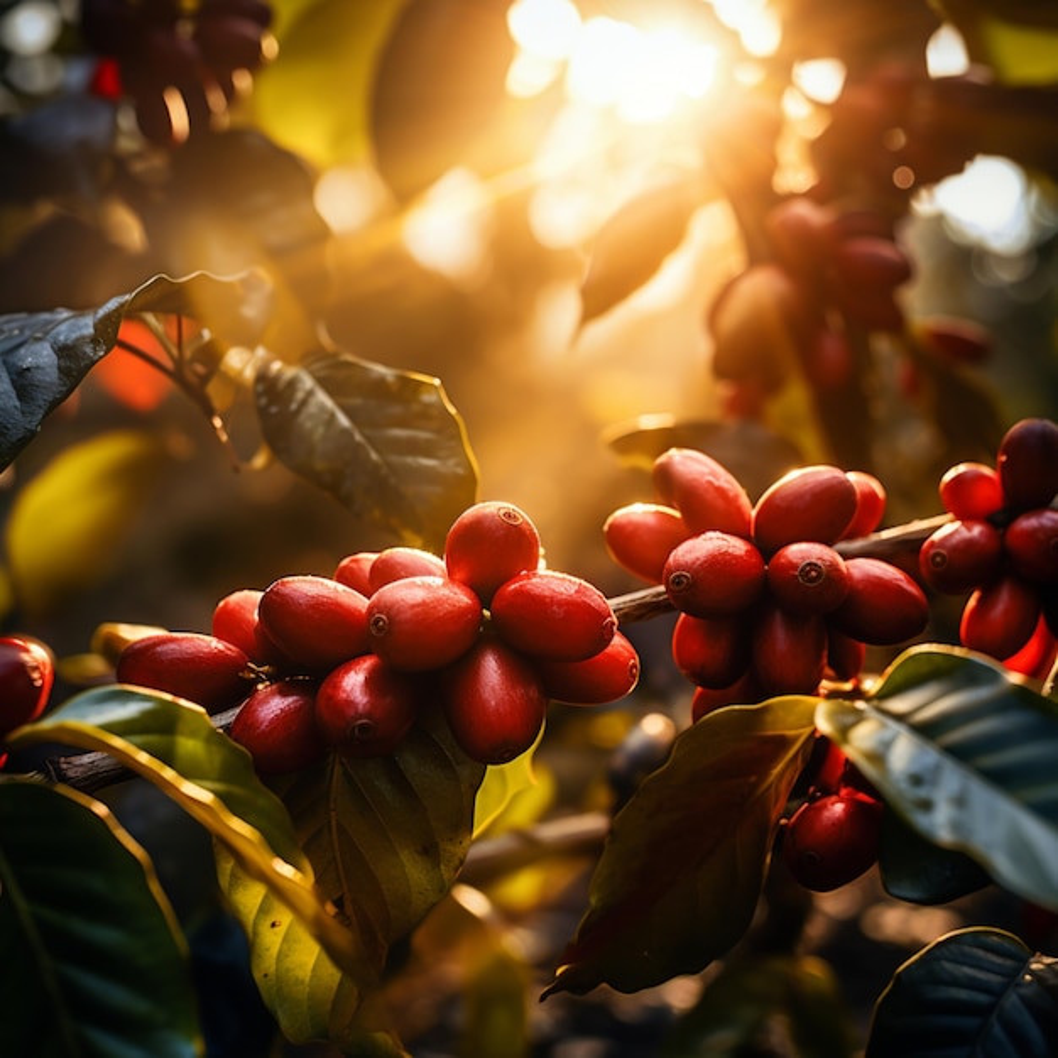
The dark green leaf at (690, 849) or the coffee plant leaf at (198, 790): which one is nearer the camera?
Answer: The coffee plant leaf.
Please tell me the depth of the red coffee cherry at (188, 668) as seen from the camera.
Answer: About 18.8 centimeters.
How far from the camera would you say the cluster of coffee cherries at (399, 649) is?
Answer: About 17.9 centimeters.
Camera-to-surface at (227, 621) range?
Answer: About 20.1 centimeters.
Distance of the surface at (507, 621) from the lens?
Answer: About 18.6 centimeters.
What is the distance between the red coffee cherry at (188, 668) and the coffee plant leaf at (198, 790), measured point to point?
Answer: About 3.2 centimeters.
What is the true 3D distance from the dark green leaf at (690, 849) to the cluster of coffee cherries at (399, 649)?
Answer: About 4.5 centimeters.
